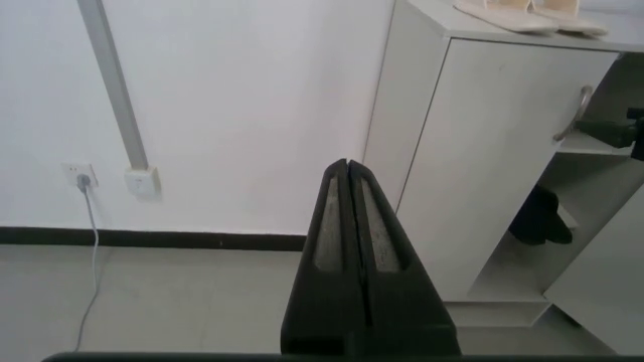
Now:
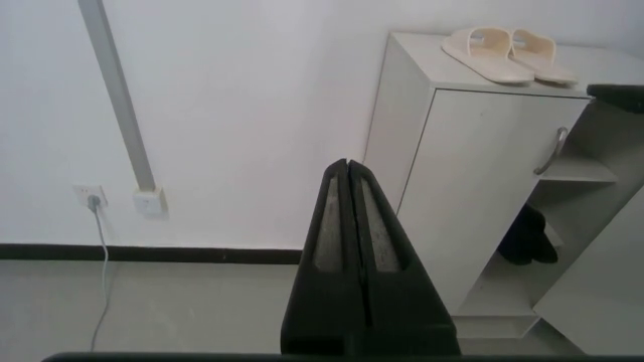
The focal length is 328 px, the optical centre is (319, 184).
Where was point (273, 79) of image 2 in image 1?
[272, 47]
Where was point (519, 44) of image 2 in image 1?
[538, 2]
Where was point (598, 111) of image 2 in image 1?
[616, 81]
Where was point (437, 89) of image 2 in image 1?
[452, 39]
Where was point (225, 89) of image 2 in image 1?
[222, 58]
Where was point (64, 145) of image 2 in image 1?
[51, 118]
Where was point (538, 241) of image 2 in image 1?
[552, 222]
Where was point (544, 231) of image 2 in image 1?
[557, 212]
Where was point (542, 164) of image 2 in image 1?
[563, 129]
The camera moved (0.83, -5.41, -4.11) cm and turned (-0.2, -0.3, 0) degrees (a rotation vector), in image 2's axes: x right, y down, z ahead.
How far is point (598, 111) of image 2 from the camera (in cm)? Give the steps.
Match in image 1: (616, 81)
Lens distortion: too large to triangulate
Depth: about 69.3 cm
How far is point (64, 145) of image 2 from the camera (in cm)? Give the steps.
Match in image 1: (51, 118)
Lens distortion: small
Without the rotation = (51, 118) rotated by (0.2, 0.3, 0) degrees = (54, 117)
Disparity in y = 117 - 145 = -28 px
Pixels from centre = 117 - 184 = -67 px
Depth = (focal length * move down - pixels from centre * move ahead) / disparity = (328 * (-5.41) - (-67) * (-4.11)) / (-28) = (-1774.48 - 275.37) / (-28) = -2049.85 / (-28) = 73.2 cm
